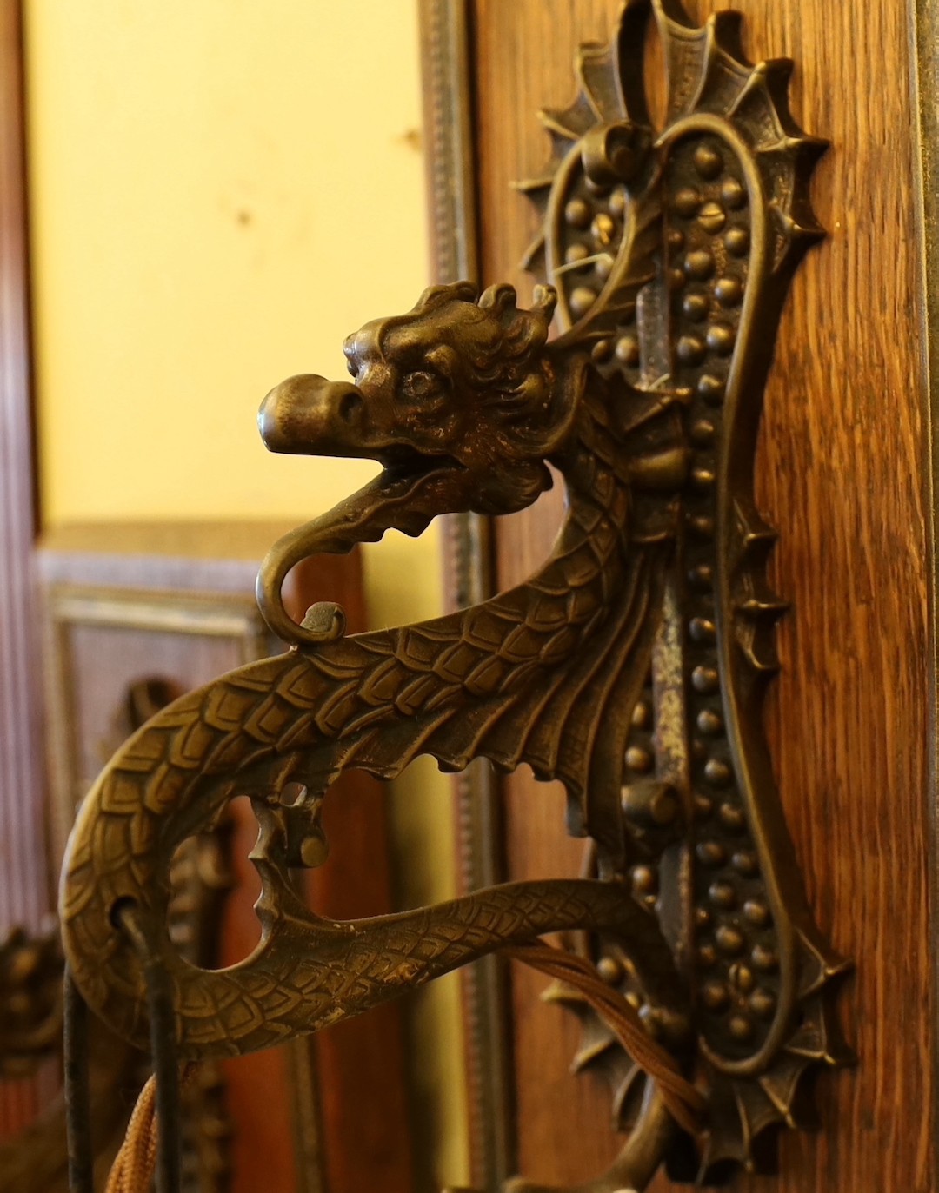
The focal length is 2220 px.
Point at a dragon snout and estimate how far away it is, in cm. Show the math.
Location: (311, 418)
Opposite edges: (258, 415), (361, 419)
Apparent span = √((361 − 258)² + (419 − 415)²) = 103 px
Physical span ≈ 2.5 cm
Distance = focal length × physical span / apparent span = 2220 × 2.5 / 103 = 53.9 cm
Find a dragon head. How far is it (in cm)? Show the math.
Location: (442, 396)
Opposite edges: (260, 413), (580, 387)
Apparent span = √((580 − 260)² + (413 − 387)²) = 321 px
Physical span ≈ 8.3 cm
Distance = focal length × physical span / apparent span = 2220 × 8.3 / 321 = 57.4 cm
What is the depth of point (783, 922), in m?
0.637
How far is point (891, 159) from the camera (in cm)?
59.8
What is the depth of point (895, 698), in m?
0.614
